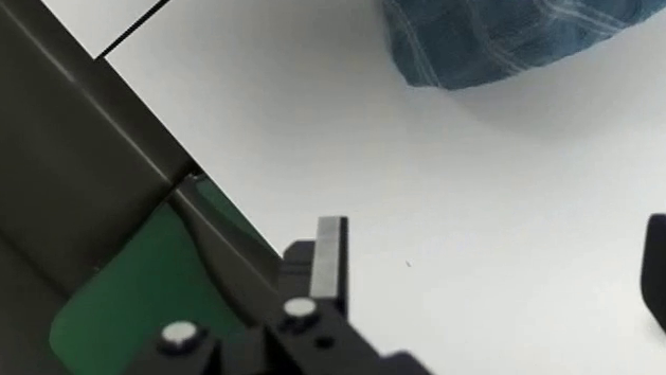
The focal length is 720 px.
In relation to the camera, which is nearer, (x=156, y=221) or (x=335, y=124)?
(x=335, y=124)

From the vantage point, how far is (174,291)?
112.3 centimetres

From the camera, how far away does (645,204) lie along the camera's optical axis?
575mm

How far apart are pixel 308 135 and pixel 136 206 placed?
720mm

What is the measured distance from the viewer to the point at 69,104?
1.20 meters

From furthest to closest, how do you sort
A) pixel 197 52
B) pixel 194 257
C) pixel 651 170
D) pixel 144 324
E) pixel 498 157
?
pixel 194 257
pixel 144 324
pixel 197 52
pixel 498 157
pixel 651 170

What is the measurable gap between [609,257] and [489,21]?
0.841 feet

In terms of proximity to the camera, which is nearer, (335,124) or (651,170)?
(651,170)

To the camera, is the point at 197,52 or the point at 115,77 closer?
the point at 197,52

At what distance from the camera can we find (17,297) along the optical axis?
154.5cm

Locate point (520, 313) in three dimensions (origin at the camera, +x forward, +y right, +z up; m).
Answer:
(0.687, 0.178, -0.119)

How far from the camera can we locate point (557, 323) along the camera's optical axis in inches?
26.72

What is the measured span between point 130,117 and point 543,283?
0.79 meters

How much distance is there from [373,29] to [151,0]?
7.90 inches

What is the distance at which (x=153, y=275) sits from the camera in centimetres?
109.5

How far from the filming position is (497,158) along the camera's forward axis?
23.44 inches

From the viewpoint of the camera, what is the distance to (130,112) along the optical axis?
3.952 feet

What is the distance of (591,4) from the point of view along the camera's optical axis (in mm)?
446

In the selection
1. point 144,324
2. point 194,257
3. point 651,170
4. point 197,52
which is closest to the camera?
point 651,170

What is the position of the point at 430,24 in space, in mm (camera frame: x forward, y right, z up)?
(516, 70, 117)

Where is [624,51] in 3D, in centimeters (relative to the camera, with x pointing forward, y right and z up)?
(51.0, 20.9, 9.8)

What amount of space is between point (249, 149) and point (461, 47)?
25.0 cm

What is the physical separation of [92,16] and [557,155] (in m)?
0.42
